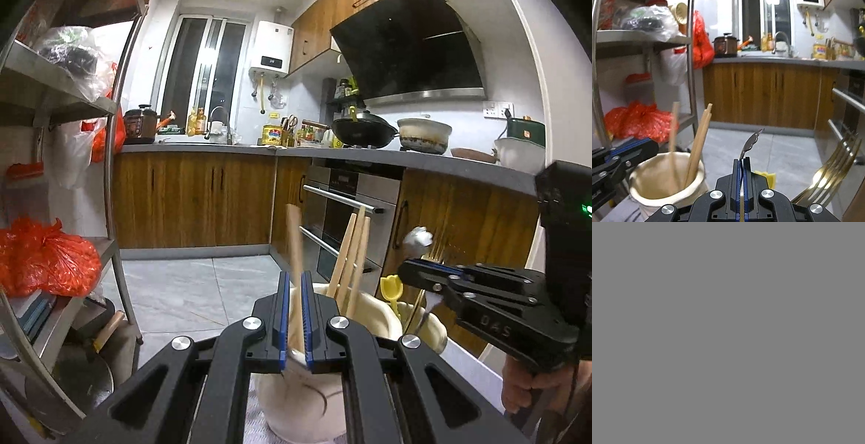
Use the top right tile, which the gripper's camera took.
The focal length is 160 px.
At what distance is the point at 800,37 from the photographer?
1.677 m

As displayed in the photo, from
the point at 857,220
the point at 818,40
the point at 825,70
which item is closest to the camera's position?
the point at 857,220

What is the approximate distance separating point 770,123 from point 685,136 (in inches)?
33.57

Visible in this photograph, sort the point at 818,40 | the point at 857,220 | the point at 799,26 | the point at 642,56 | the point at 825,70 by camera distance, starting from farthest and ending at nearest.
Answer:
the point at 799,26
the point at 818,40
the point at 825,70
the point at 642,56
the point at 857,220

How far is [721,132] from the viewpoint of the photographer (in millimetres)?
1731

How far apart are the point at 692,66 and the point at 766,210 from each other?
0.825m

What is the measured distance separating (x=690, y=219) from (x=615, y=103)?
900 mm

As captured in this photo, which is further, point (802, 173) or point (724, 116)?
point (724, 116)

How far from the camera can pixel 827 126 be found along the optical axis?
39.09 inches

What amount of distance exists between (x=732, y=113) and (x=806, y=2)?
1.623 metres

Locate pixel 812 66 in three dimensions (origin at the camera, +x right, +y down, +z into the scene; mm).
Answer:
(771, -436, 1267)

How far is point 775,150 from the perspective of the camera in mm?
1317

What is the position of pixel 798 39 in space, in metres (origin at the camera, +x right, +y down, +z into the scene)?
(0.860, -0.927, 1.699)

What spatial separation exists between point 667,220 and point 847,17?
6.936ft

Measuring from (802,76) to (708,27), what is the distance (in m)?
1.213

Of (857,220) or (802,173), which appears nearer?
(857,220)

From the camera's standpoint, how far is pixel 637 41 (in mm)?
474

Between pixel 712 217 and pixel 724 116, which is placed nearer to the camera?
pixel 712 217

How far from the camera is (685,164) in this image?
16.7 cm

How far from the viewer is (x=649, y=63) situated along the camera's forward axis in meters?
0.901

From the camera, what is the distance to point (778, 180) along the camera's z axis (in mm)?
946

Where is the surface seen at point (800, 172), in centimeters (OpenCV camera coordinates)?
(52.5, 44.4, 99.0)

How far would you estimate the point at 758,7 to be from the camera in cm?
184.6
